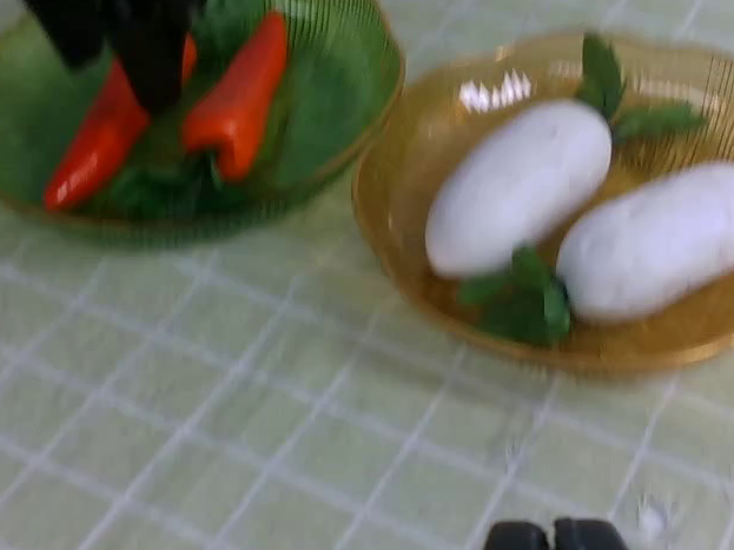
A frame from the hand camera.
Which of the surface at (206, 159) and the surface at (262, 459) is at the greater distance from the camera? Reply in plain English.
The surface at (206, 159) is the farther one.
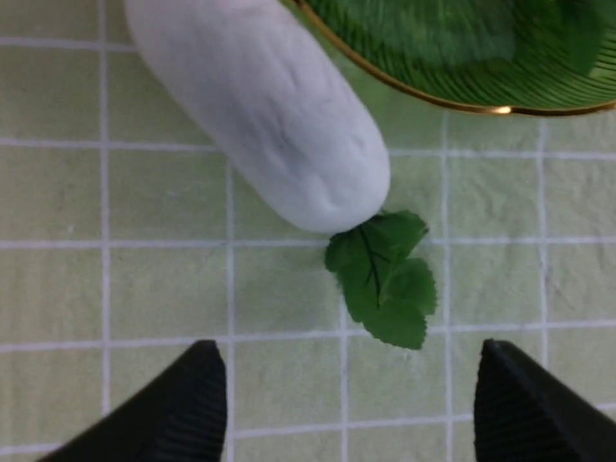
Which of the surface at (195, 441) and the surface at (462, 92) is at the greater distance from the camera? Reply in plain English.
The surface at (462, 92) is the farther one.
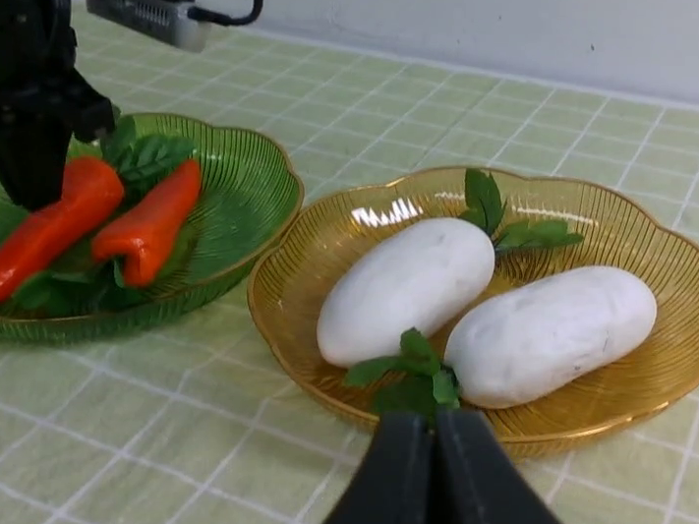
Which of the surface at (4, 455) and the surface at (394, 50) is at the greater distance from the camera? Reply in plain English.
The surface at (394, 50) is the farther one.
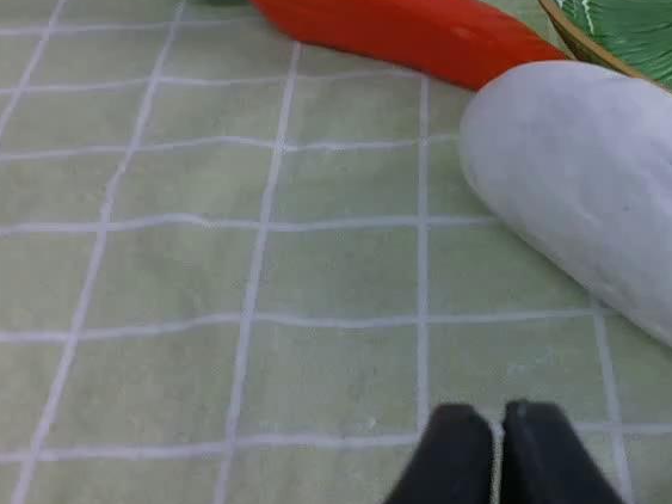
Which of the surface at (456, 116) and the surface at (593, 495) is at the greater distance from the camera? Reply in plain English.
The surface at (456, 116) is the farther one.
